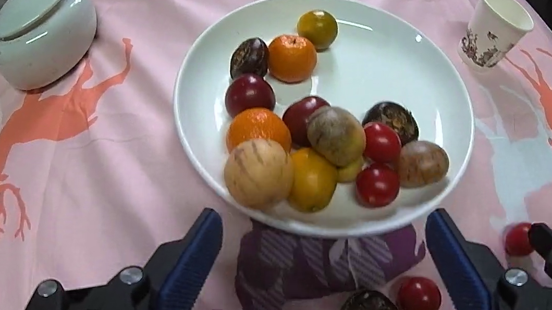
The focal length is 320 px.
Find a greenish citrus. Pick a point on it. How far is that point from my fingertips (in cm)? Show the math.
Where the fingertips would meet: at (322, 210), depth: about 13.1 cm
Greenish citrus: at (318, 29), depth: about 29.5 cm
Forward = object depth - fingertip depth = 29.5 - 13.1 = 16.4 cm
Right of the fingertips: about -0.4 cm
Down from the fingertips: about -12.8 cm
Total distance = sqrt(forward^2 + right^2 + down^2) = sqrt(16.4^2 + (-0.4)^2 + (-12.8)^2) = 20.8 cm
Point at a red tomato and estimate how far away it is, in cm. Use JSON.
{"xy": [419, 297], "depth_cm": 18.2}
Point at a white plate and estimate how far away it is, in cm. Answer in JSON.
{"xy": [406, 46], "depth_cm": 32.3}
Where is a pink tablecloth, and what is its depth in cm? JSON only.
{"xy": [125, 171], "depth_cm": 21.6}
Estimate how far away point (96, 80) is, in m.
0.259
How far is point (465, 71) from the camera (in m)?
0.344
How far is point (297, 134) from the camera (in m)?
0.227
